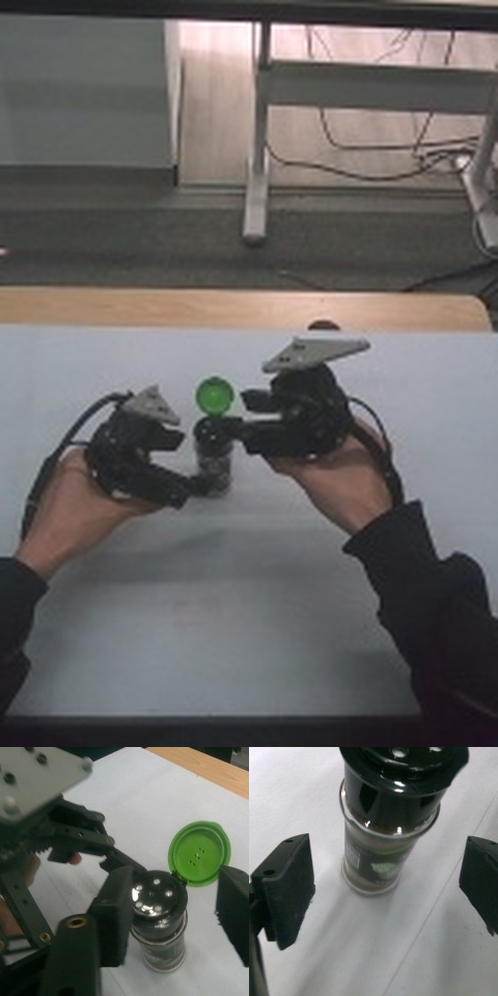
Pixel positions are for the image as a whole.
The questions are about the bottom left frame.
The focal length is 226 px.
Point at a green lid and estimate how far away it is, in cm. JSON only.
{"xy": [200, 853], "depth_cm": 14.1}
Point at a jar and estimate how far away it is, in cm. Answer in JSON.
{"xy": [159, 922], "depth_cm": 12.8}
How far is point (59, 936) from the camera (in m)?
0.06
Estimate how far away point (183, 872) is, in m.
0.14
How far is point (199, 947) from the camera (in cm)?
21.7
